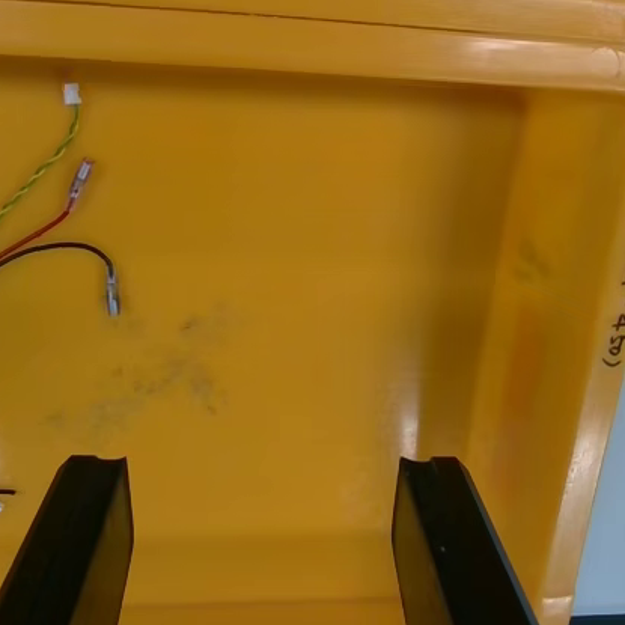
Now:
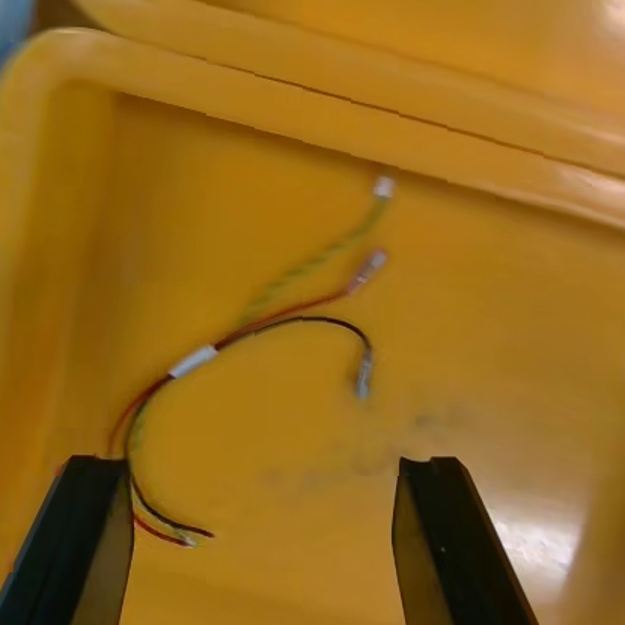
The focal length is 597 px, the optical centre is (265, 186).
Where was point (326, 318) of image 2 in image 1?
[59, 244]
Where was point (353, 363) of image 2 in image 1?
[100, 283]
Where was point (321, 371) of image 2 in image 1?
[70, 299]
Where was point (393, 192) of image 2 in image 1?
[80, 95]
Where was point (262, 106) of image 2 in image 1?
out of view
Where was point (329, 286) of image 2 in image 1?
[49, 209]
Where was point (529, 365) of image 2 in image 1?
[280, 244]
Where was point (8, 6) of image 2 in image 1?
out of view
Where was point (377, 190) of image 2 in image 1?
[66, 98]
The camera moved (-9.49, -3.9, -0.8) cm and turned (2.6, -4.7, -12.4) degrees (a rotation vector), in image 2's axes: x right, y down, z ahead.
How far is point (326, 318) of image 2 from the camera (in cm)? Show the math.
Match in image 1: (59, 244)
Lens distortion: small
Without the rotation = (59, 244) rotated by (-2.6, 4.7, 12.4) degrees = (101, 230)
Shift in x = 101 - 326 = -225 px
Pixels from centre = 101 - 265 = -164 px
Depth = (focal length × move right - pixels from centre × move ahead) / shift = (597 × (-9.49) - (-164) × (-0.8)) / (-225) = (-5665.53 - 131.2) / (-225) = -5796.73 / (-225) = 25.8 cm
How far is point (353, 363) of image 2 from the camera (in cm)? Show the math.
Match in image 1: (100, 283)
Lens distortion: small
Without the rotation = (100, 283) rotated by (-2.6, 4.7, 12.4) degrees = (131, 276)
Shift in x = 131 - 353 = -222 px
Pixels from centre = 131 - 265 = -134 px
Depth = (focal length × move right - pixels from centre × move ahead) / shift = (597 × (-9.49) - (-134) × (-0.8)) / (-222) = (-5665.53 - 107.2) / (-222) = -5772.73 / (-222) = 26.0 cm
